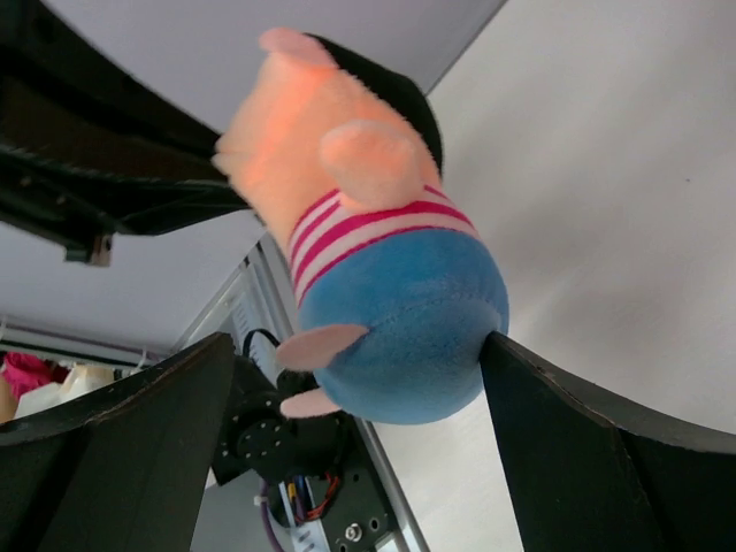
fingertips → the striped doll located at [330, 148]: 6.1 centimeters.
